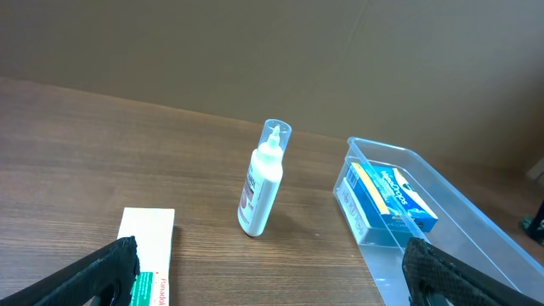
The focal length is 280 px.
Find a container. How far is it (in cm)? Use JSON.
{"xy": [465, 234], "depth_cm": 34.8}
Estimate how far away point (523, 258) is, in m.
0.285
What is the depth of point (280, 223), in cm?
36.7
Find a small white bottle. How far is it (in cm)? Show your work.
Position in the image: (265, 171)
Opposite edges: (247, 173), (280, 182)
Size in the image = √((280 - 247)² + (182 - 173)²) = 34 px
Physical size ≈ 3.7 cm
Depth = focal length · physical size / size in the image = 280 · 3.7 / 34 = 30.5 cm
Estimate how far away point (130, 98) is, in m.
0.552
